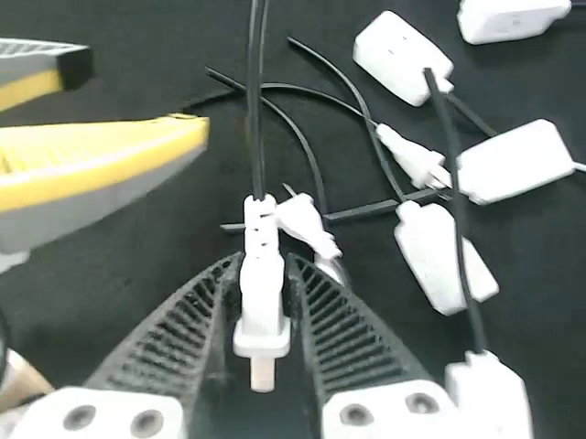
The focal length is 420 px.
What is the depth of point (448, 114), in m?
0.246
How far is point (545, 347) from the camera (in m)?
0.213
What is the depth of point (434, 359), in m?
0.215
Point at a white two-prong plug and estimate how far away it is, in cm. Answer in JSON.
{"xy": [263, 328], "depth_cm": 11.8}
